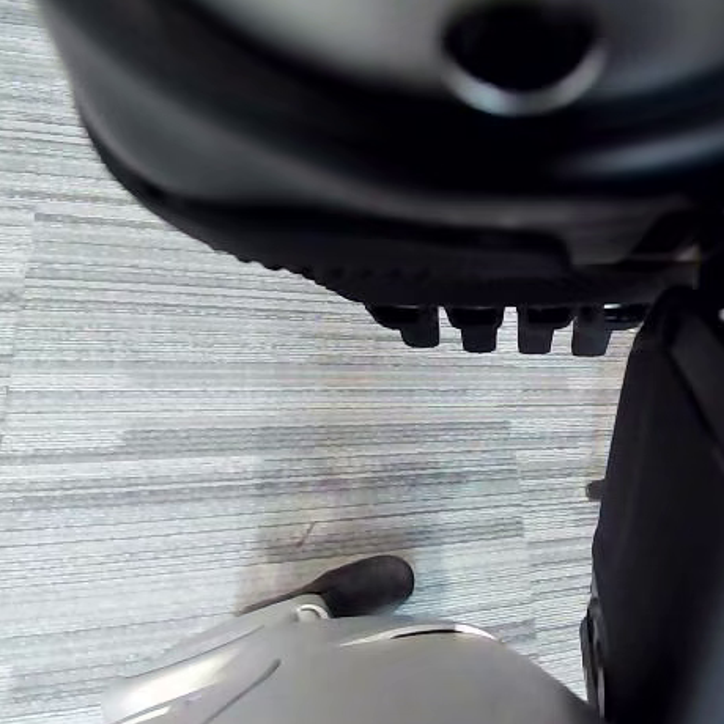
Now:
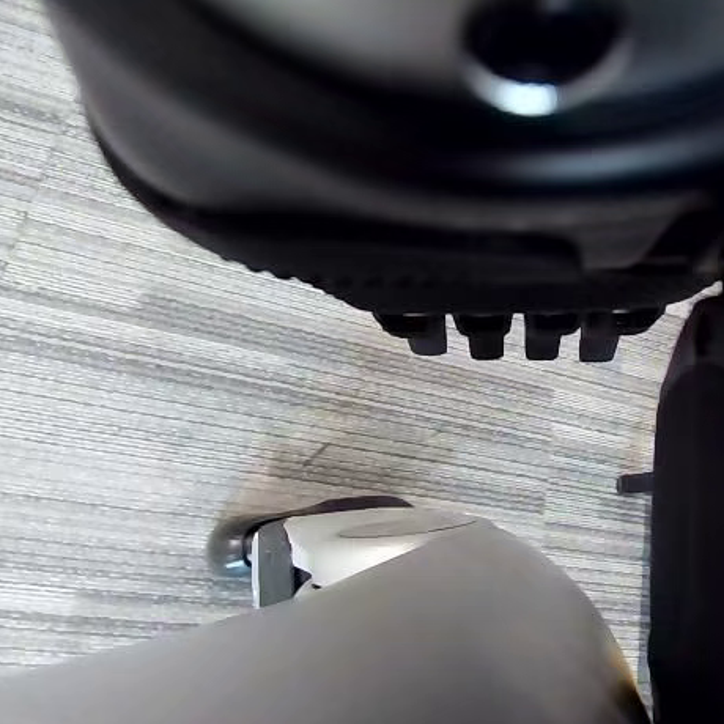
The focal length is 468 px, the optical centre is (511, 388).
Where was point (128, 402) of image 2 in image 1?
[133, 529]
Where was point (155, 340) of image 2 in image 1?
[143, 470]
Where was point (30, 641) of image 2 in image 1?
out of view
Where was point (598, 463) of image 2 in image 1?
[565, 477]
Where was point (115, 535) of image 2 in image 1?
[148, 647]
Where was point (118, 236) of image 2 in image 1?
[91, 387]
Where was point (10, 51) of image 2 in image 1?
out of view
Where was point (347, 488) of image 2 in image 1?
[340, 557]
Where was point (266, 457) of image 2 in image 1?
[263, 547]
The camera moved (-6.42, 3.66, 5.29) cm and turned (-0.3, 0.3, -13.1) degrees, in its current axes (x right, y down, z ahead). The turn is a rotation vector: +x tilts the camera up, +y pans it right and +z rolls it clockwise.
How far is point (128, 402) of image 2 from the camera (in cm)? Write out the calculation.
In image 1: (133, 529)
Lens distortion: small
With the camera's turn undone = (133, 529) rotated by (0.3, -0.3, 13.1) degrees = (107, 437)
Shift in y = 437 − 402 = 35 px
Pixels from centre = 437 − 388 = 49 px
Depth = (focal length × move down − pixels from centre × move ahead) ÷ shift = (468 × 3.66 − 49 × 5.29) ÷ 35 = (1712.88 − 259.21) ÷ 35 = 1453.67 ÷ 35 = 41.5 cm
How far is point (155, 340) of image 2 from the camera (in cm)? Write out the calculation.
In image 1: (143, 470)
Lens distortion: small
With the camera's turn undone = (143, 470) rotated by (0.3, -0.3, 13.1) degrees = (130, 382)
Shift in y = 382 − 340 = 42 px
Pixels from centre = 382 − 388 = -6 px
Depth = (focal length × move down − pixels from centre × move ahead) ÷ shift = (468 × 3.66 − (-6) × 5.29) ÷ 42 = (1712.88 − (-31.74)) ÷ 42 = 1744.62 ÷ 42 = 41.5 cm
